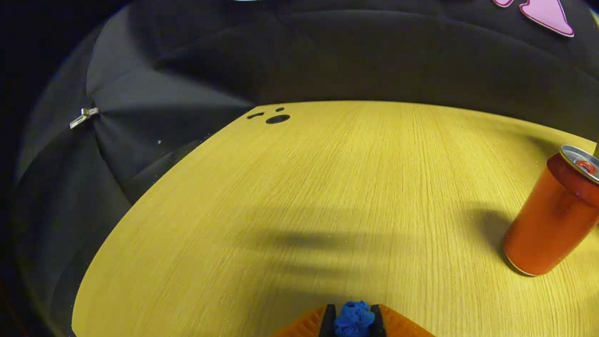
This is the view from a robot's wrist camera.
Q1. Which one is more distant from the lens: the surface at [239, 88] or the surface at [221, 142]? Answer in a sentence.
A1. The surface at [239, 88] is the farther one.

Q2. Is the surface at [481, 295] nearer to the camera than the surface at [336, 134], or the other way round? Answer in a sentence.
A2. The nearer one is the surface at [481, 295].

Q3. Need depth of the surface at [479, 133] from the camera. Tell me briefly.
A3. Estimated at 32.8 cm.

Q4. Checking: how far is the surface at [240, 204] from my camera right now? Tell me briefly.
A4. 25.6 cm, roughly.

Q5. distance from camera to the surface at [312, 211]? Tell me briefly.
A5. Approximately 22.3 cm.

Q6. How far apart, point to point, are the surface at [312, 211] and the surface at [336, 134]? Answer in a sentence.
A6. They're about 20.0 cm apart.

